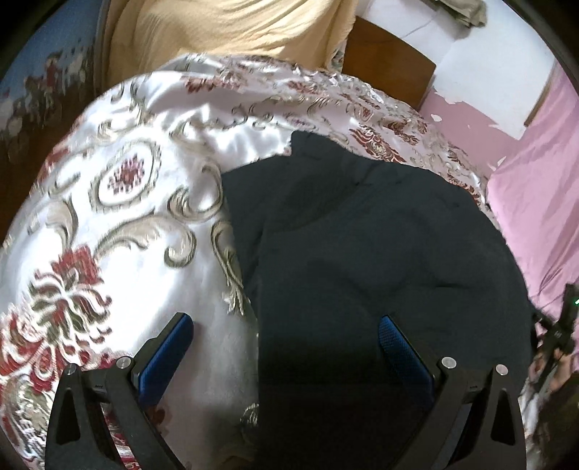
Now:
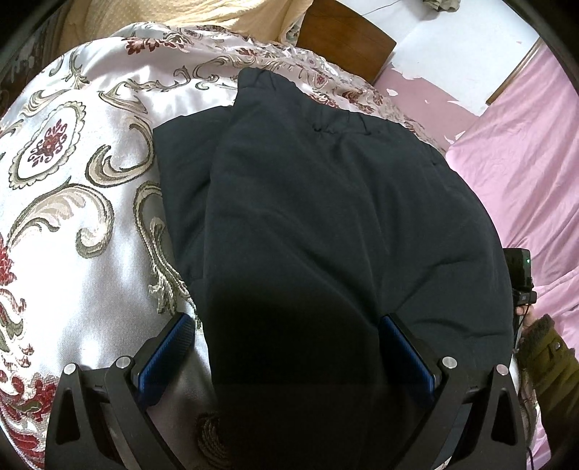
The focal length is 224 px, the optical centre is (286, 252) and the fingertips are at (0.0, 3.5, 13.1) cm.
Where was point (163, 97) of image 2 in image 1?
[225, 136]
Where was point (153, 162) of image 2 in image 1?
[223, 202]
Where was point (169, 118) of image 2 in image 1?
[234, 163]
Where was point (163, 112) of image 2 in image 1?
[226, 152]
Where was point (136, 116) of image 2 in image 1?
[206, 160]
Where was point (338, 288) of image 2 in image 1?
[362, 307]
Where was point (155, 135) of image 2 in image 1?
[224, 179]
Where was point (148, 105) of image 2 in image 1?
[213, 145]
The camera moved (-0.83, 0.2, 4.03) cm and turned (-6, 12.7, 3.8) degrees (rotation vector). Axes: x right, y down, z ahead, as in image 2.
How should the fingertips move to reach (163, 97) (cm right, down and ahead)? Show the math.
Match in image 1: (225, 136)
Lens distortion: too large to triangulate
Depth ≈ 16.7 cm
Right of the camera ≈ -13.0 cm
Down from the camera ≈ -16.3 cm
Offset = (right, down, depth) - fingertips = (-13.0, -16.3, 16.7) - (0.0, 3.5, 13.1) = (-13.0, -19.8, 3.6) cm
Between the fingers? no
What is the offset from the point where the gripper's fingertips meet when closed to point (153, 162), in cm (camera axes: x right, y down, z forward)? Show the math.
Match in image 1: (223, 202)
Lens distortion: too large to triangulate
Depth ≈ 11.3 cm
Right of the camera ≈ -8.3 cm
Down from the camera ≈ -5.6 cm
Offset = (right, down, depth) - fingertips = (-8.3, -5.6, 11.3) - (0.0, 3.5, 13.1) = (-8.3, -9.1, -1.8) cm
Between the fingers? no
